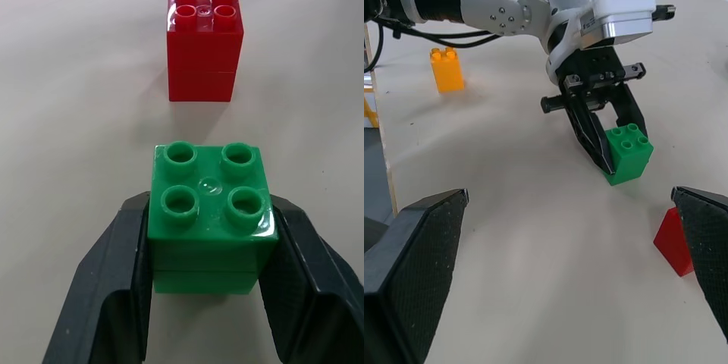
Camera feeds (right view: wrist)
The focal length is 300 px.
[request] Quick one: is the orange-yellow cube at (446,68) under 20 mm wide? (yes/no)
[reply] no
